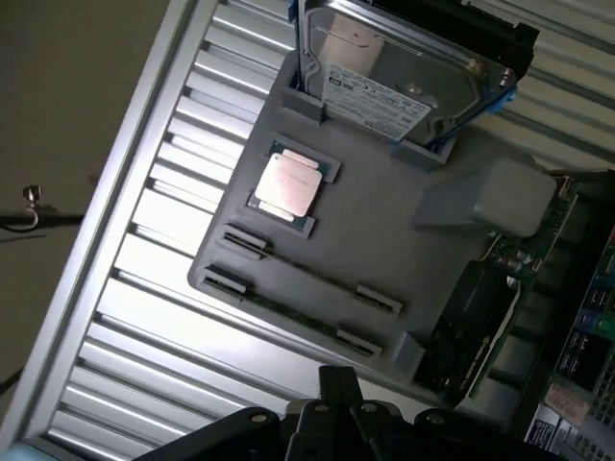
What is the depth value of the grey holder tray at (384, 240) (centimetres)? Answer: 29.9 cm.
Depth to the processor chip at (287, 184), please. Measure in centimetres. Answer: 28.6 cm.
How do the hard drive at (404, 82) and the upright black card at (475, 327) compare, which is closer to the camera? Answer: The hard drive.
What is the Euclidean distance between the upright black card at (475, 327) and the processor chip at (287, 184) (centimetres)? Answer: 16.1 cm.
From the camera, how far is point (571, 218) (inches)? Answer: 12.1 in.
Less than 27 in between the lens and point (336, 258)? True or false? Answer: True.
